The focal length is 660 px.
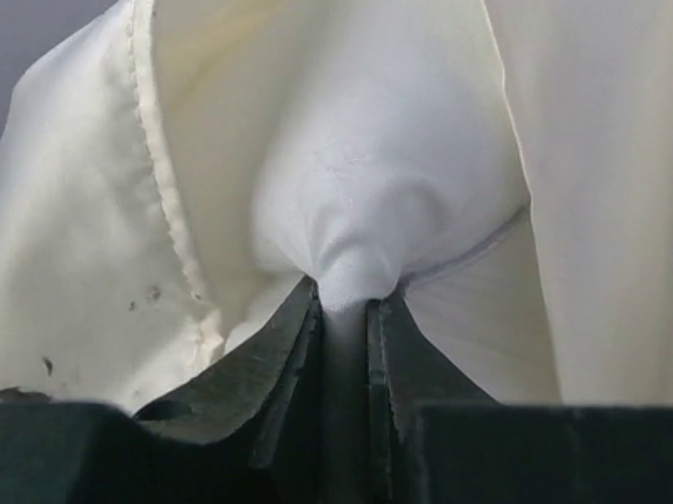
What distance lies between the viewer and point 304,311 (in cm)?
11.7

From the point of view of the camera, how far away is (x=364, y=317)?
0.384ft

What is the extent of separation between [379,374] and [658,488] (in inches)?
2.38

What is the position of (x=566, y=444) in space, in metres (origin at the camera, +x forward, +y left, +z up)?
(0.033, -0.011, -0.010)

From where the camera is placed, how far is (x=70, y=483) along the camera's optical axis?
0.03 meters

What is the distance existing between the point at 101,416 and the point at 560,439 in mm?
24

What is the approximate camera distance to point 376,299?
0.404 feet

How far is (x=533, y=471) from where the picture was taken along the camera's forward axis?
3.2 cm

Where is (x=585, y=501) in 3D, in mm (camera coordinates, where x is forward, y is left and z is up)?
(31, -12, -12)

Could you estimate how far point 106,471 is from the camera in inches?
1.34

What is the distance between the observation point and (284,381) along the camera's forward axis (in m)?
0.09

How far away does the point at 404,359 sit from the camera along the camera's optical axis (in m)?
0.09
